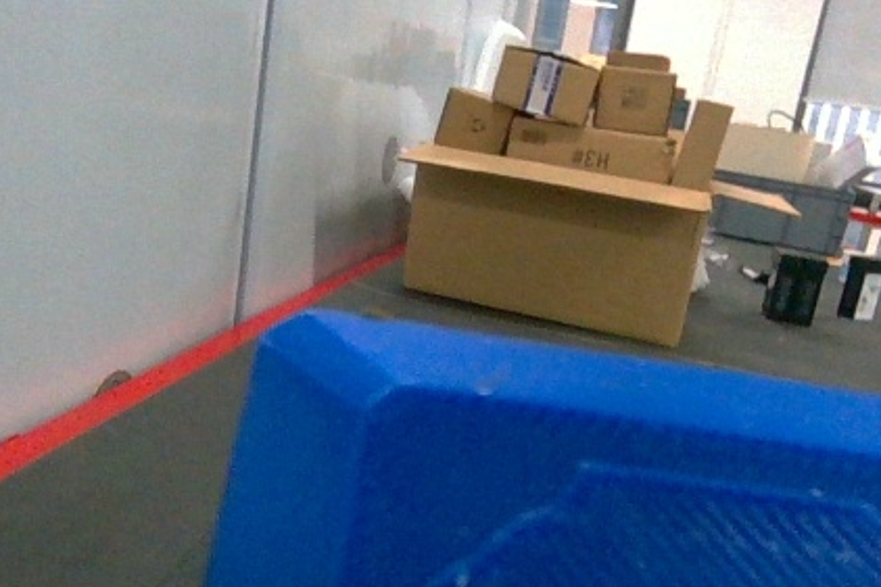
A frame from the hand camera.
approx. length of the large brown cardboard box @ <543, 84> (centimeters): 15.8
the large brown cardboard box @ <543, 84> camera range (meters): 1.378
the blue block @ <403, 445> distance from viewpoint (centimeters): 6.9
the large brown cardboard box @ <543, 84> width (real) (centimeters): 9.6
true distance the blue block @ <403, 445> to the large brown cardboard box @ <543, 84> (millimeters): 1383
